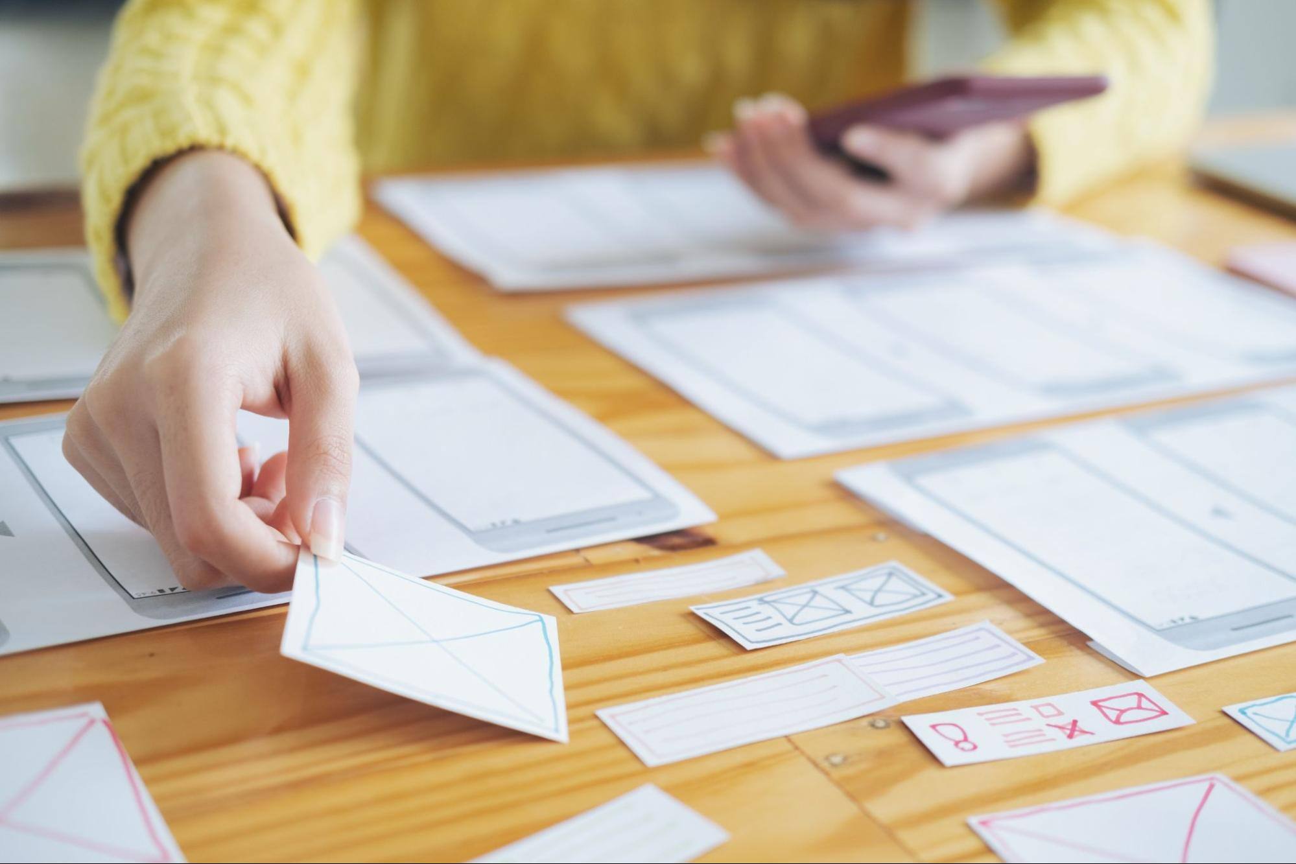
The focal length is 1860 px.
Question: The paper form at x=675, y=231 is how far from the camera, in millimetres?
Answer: 728 mm

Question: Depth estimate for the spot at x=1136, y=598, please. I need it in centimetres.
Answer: 48.1 cm

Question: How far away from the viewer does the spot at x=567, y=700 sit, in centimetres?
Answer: 42.8 cm

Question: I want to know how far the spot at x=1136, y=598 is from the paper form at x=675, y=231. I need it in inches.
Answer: 11.7 in

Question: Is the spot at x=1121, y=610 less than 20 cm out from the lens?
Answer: no

